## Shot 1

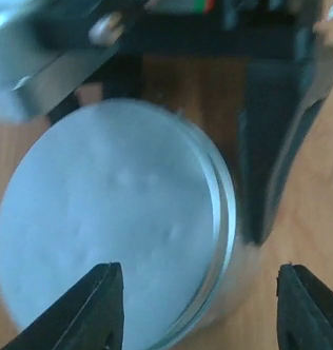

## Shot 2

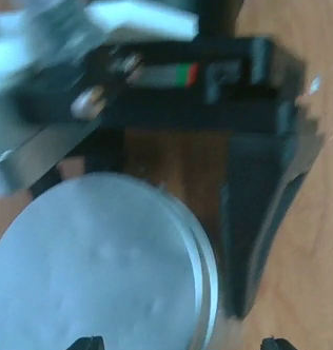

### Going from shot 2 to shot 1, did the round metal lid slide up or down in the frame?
up

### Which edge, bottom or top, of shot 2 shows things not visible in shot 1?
top

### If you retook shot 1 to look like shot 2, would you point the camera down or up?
up

